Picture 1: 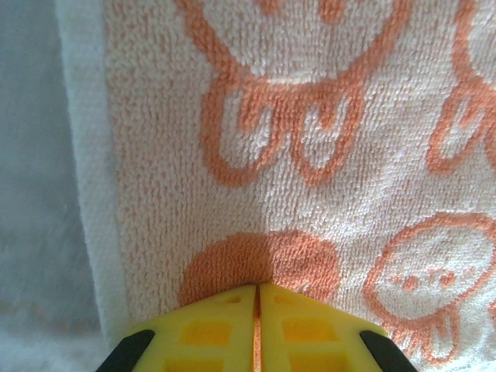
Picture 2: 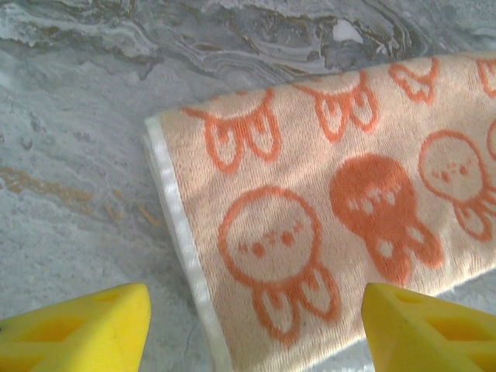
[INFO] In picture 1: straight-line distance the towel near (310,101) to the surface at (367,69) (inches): 0.6
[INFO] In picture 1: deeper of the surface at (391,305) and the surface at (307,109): surface at (391,305)
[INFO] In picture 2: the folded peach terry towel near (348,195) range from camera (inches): 6.0
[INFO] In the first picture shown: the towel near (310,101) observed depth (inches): 2.8
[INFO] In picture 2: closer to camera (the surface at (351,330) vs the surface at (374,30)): surface at (351,330)
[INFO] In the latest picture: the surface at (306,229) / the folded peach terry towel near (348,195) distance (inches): 1.2
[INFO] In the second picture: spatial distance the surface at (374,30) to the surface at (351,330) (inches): 7.5
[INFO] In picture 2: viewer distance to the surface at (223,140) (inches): 5.5
